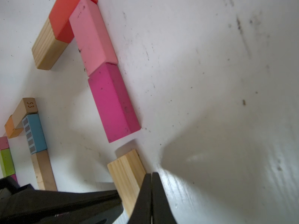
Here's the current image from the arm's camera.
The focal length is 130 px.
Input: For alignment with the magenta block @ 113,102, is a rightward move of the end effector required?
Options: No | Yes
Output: No
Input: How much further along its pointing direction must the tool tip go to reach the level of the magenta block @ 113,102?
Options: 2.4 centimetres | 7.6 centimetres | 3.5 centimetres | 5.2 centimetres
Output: 3.5 centimetres
